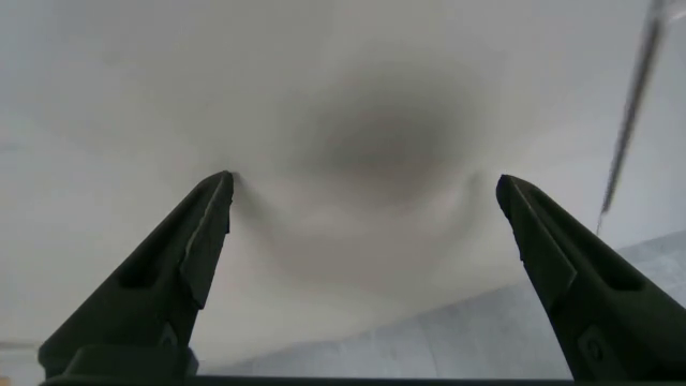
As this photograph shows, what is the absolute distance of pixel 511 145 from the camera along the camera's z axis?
16.3 cm

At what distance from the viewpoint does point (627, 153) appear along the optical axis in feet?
0.63

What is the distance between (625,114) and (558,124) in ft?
0.11

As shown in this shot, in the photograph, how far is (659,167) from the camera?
219 mm

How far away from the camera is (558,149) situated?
174mm

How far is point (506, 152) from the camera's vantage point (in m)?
0.17

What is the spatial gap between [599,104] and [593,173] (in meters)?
0.07

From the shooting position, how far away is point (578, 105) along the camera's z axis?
0.15 m

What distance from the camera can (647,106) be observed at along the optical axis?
0.515ft

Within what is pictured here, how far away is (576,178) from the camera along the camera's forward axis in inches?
8.08

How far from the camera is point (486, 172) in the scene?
0.18 m

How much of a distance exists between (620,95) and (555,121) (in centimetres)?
2.6

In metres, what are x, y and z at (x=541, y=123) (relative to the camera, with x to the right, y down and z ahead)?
(0.087, -0.030, 0.153)

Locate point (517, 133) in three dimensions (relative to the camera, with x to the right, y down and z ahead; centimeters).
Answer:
(7.8, -2.6, 15.6)

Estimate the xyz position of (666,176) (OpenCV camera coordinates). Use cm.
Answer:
(21.6, -1.1, 23.3)
